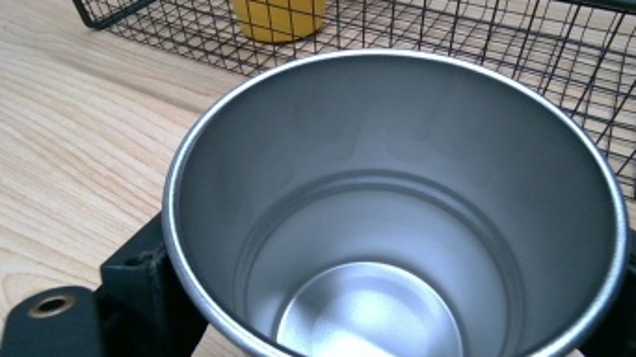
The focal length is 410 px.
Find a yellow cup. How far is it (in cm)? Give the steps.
Pixel: (278, 0)
Endpoints: (235, 9), (324, 9)
Apparent span = 324 − 235 = 89 px
True span ≈ 5.6 cm
Distance = focal length × true span / apparent span = 410 × 5.6 / 89 = 25.8 cm
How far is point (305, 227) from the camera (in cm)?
10.8
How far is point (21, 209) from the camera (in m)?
0.180
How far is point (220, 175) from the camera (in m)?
0.081
